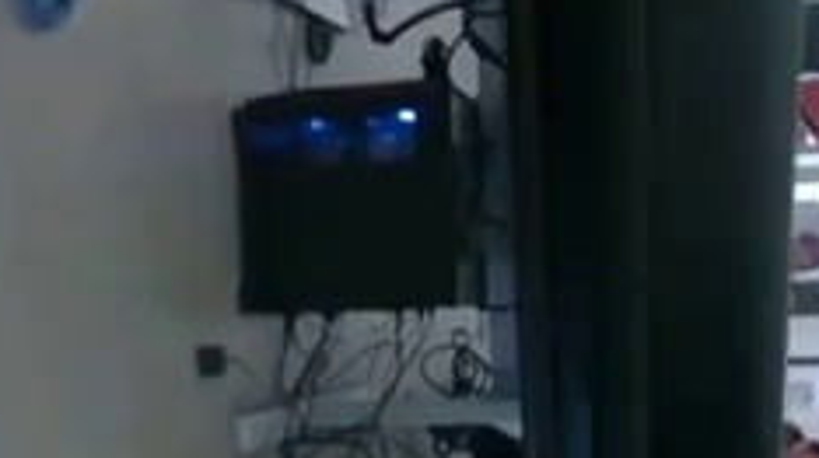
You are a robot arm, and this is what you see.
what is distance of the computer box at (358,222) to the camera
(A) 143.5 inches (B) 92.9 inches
(B) 92.9 inches
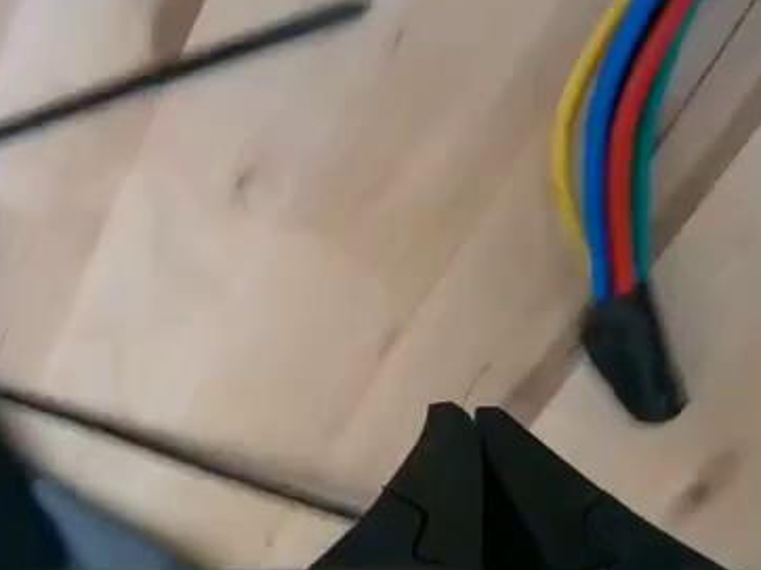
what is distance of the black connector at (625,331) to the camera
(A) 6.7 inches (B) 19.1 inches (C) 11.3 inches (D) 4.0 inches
(A) 6.7 inches
